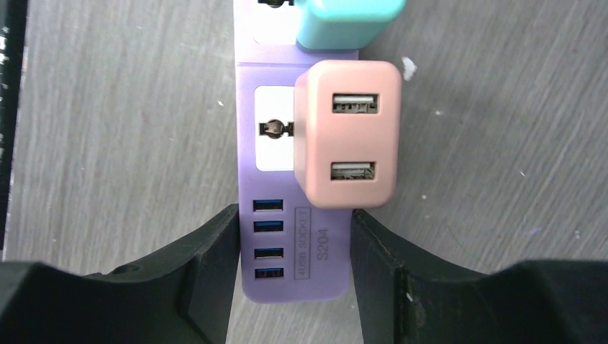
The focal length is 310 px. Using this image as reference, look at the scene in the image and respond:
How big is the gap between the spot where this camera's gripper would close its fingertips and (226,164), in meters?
0.049

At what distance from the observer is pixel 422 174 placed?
0.539ft

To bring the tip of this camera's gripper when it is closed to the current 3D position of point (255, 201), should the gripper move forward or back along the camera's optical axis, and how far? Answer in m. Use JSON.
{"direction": "back", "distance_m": 0.020}

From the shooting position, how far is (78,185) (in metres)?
0.179

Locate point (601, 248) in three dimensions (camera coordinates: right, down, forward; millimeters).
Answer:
(165, 40, 168)

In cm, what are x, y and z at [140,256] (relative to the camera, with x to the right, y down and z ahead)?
(-9.7, 4.9, 18.7)

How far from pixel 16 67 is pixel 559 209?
0.301 metres

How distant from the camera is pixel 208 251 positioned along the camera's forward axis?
0.095 m

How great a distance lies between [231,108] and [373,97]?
98mm

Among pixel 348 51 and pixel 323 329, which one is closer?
pixel 348 51

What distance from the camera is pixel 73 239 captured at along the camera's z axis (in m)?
0.188

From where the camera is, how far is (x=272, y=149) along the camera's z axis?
0.122 m

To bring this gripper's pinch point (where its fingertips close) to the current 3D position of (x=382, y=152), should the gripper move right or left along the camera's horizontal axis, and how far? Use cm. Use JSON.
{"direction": "right", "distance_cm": 2.6}

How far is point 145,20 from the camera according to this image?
0.504 feet

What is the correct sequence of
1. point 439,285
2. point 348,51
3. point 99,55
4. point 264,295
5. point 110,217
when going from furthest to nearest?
point 110,217
point 99,55
point 264,295
point 348,51
point 439,285

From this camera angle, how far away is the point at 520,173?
0.161 metres

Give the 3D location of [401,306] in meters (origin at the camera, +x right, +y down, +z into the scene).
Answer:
(0.025, 0.032, 0.076)

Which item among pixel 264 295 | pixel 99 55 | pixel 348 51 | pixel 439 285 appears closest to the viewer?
pixel 439 285

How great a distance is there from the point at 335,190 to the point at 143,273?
0.169ft

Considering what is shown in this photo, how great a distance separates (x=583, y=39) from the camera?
0.144 m

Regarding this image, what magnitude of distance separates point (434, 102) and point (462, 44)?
2.9 centimetres

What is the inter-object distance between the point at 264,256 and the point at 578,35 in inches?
6.95

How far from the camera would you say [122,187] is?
0.177m

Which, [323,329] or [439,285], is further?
[323,329]

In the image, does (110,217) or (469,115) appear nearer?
(469,115)

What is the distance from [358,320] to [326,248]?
0.083 metres

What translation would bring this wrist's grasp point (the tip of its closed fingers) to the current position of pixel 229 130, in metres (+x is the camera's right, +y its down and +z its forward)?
(-0.034, -0.042, 0.016)
